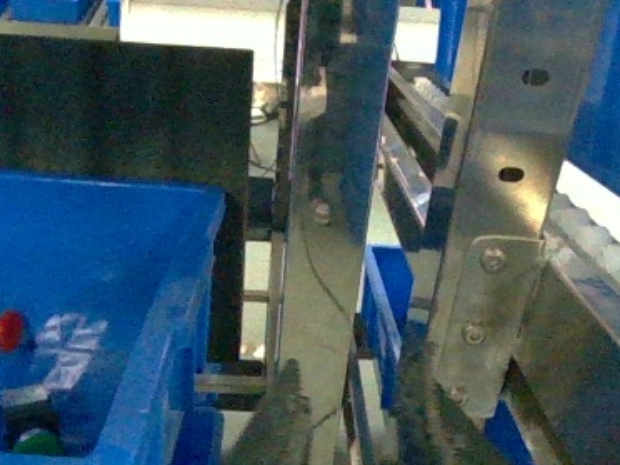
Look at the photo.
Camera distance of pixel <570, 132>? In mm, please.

approx. 325 mm

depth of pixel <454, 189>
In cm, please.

approx. 34.7 cm

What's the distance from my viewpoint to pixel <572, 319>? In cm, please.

approx. 32.6 cm

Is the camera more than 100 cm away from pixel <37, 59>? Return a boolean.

false

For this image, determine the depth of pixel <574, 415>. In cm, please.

approx. 31.7 cm

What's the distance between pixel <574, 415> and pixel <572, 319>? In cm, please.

approx. 4.5 cm

